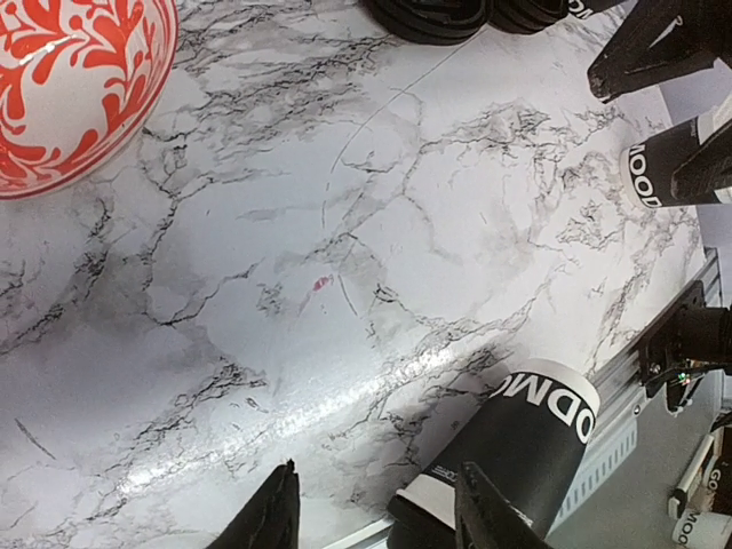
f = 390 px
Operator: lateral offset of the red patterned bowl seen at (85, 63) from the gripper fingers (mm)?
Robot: 143 millimeters to the left.
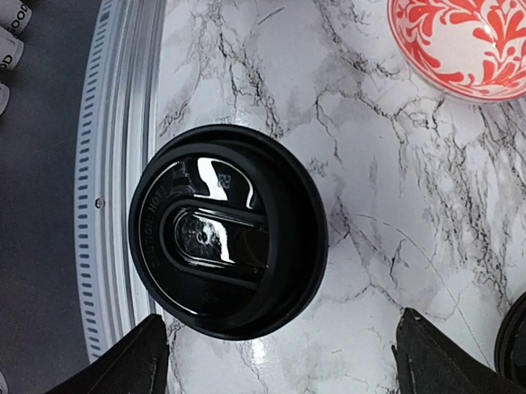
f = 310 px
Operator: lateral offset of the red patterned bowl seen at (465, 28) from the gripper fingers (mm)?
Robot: 145 millimeters to the right.
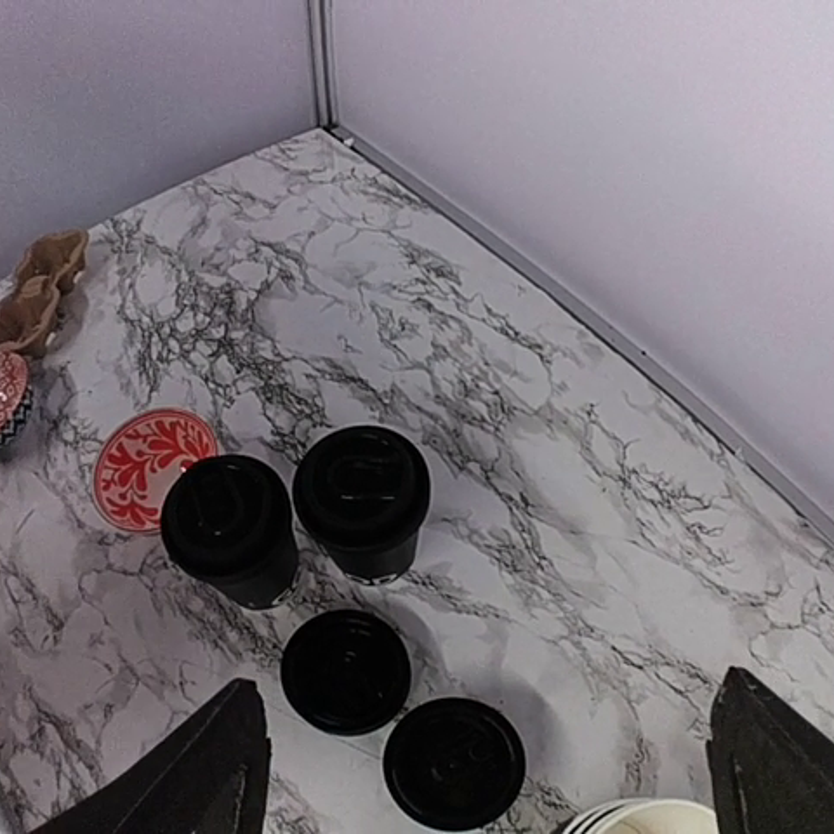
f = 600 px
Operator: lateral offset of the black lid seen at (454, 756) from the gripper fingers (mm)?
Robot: 20 millimeters to the left.
